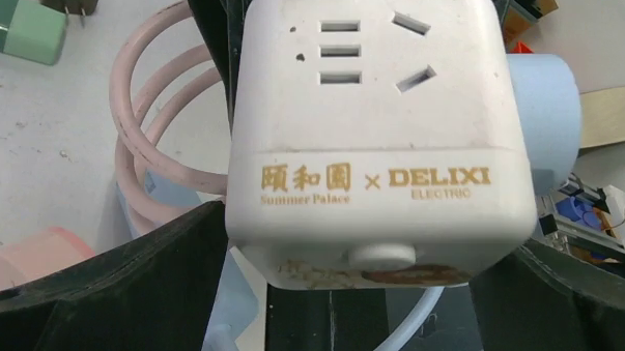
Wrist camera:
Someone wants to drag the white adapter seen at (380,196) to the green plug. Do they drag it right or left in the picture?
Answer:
left
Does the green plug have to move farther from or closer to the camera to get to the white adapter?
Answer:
closer
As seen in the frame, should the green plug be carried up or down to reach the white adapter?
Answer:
down
